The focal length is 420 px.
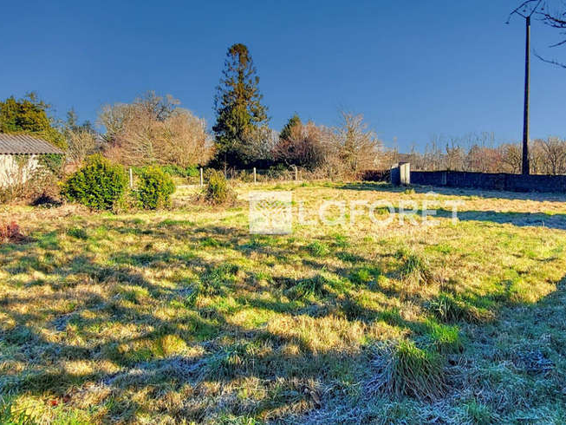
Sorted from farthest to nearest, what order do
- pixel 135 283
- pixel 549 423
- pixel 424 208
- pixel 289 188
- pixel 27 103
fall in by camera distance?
pixel 27 103 > pixel 289 188 > pixel 424 208 > pixel 135 283 > pixel 549 423

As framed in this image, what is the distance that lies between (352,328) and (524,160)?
17732 millimetres

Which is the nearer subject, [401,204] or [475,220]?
[475,220]

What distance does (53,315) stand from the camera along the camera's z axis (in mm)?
4306

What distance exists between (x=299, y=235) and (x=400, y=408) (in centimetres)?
533

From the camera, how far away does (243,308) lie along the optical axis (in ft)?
13.7

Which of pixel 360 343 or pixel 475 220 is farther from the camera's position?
pixel 475 220

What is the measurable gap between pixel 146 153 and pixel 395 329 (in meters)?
25.7

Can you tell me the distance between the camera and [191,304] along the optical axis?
14.3 ft

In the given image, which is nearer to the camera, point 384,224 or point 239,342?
point 239,342

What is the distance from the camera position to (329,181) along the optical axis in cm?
2260

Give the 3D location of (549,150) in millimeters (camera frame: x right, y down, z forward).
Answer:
(13616, -3181, 19465)

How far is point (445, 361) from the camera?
286cm

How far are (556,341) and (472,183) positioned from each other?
18089 millimetres

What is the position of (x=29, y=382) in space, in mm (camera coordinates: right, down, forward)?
(-1576, 1090, 3024)

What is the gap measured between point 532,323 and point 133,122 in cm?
3140

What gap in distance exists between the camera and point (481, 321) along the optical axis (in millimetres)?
3532

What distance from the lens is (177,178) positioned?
24.3m

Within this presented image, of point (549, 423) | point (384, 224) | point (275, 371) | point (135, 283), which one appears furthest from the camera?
point (384, 224)

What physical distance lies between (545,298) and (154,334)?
3754mm

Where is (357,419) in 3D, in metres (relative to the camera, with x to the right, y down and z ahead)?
(0.44, 1.19, 2.38)

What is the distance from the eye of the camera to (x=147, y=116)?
32143 millimetres

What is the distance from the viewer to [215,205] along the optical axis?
12.7 meters
